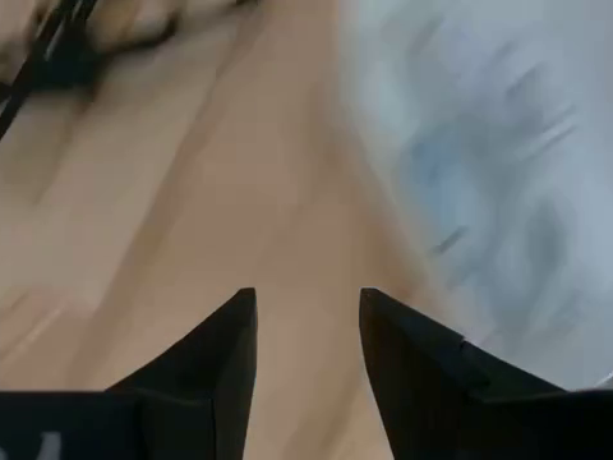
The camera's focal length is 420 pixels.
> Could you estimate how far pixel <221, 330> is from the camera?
7.8 centimeters
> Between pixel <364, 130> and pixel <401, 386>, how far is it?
15.3 centimeters
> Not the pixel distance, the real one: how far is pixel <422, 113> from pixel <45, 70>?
18.6 centimeters
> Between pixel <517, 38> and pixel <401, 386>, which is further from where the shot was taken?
pixel <517, 38>
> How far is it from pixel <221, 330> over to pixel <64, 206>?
15.8 centimeters
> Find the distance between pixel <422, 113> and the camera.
21.5 centimeters
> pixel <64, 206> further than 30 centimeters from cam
no
